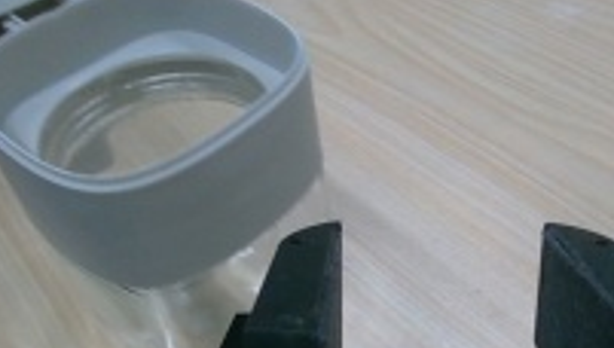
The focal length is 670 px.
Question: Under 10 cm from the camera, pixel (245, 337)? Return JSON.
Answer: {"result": true}

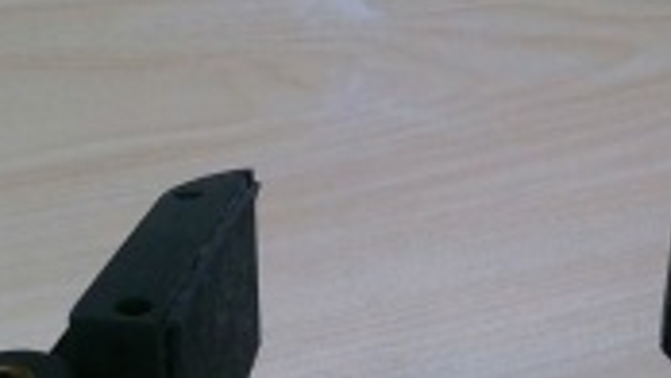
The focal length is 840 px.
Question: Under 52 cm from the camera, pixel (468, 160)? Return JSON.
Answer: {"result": true}

